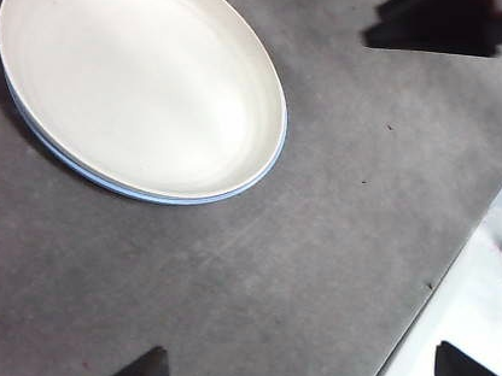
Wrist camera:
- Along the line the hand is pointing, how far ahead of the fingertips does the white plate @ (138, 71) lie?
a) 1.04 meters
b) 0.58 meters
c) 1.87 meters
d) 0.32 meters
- d
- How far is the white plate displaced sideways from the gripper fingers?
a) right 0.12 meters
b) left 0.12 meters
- b
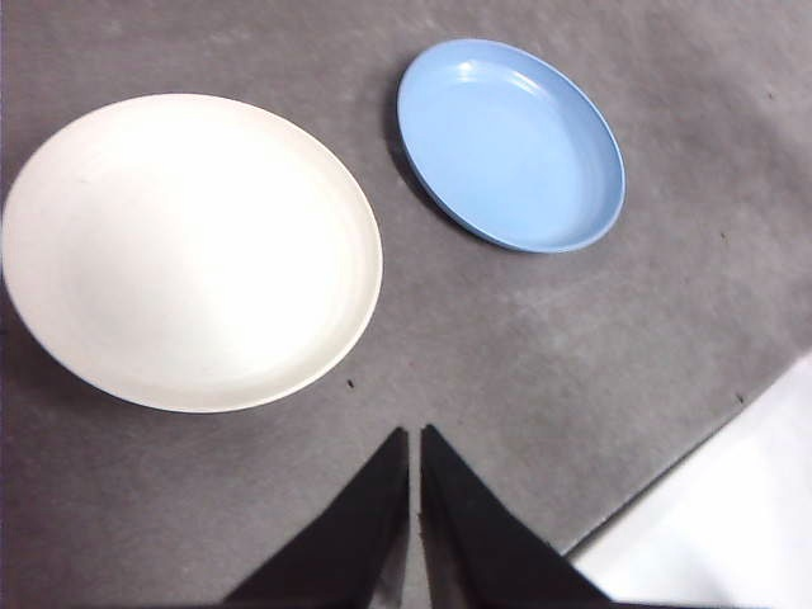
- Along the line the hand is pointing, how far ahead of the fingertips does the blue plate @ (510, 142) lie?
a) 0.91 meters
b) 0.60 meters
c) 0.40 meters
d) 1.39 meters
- c
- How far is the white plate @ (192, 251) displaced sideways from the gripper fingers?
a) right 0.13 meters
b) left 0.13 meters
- b
